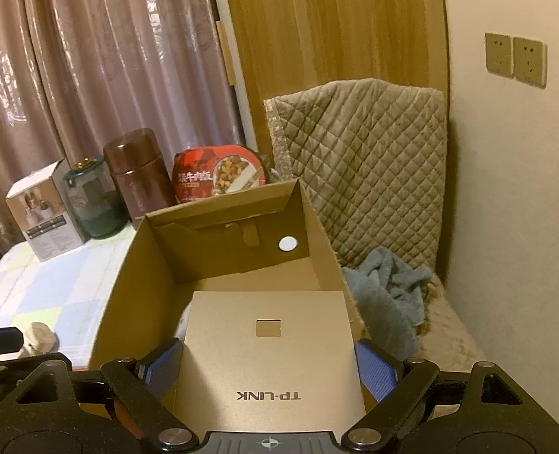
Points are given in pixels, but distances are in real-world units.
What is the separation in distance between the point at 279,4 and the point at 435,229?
0.649m

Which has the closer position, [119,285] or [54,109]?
[119,285]

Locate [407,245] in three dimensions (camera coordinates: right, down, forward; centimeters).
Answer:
(32.8, 4.1, 78.6)

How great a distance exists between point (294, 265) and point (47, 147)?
1556mm

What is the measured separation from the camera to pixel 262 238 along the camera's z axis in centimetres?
44.9

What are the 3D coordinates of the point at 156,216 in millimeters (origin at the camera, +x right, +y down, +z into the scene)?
(-162, -17, 409)

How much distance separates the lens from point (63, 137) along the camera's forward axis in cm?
124.4

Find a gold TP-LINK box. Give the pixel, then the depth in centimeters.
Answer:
(270, 356), 12.8 centimeters

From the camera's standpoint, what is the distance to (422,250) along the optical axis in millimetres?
796

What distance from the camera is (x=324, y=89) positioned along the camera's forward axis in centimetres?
62.7

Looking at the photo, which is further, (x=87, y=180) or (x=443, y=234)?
(x=443, y=234)

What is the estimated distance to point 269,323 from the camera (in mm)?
143

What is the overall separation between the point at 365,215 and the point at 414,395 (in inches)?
27.31

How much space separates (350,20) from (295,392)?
71.1 centimetres

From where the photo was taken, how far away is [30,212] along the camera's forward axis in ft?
1.807

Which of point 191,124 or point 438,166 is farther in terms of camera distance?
point 191,124

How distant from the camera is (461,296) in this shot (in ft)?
2.736

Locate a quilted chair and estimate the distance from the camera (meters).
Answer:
(369,162), 0.692 meters

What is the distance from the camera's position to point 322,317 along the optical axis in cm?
14.6
